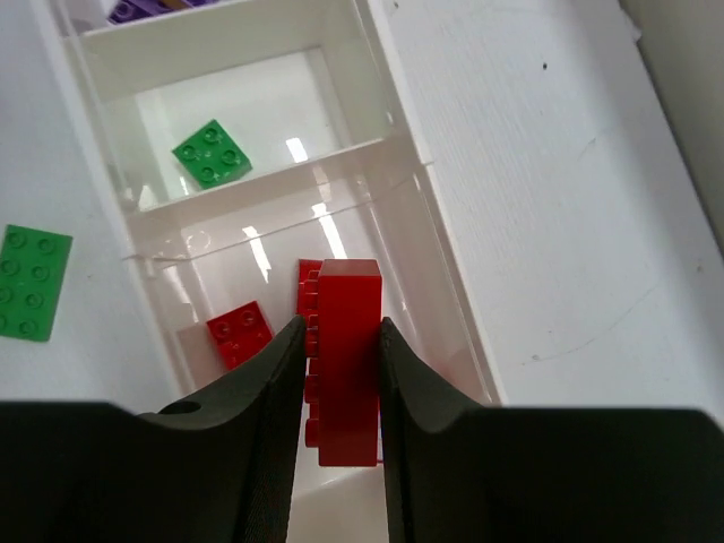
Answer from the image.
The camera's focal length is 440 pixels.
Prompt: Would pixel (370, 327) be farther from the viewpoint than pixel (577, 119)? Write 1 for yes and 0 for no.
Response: 0

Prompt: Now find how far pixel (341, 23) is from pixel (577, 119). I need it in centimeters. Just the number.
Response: 19.3

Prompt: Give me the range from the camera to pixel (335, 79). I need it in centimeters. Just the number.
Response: 28.1

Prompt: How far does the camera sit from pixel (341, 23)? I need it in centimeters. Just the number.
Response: 24.0

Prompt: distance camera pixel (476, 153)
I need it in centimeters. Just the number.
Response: 31.1

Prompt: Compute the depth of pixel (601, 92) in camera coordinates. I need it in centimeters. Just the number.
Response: 32.9

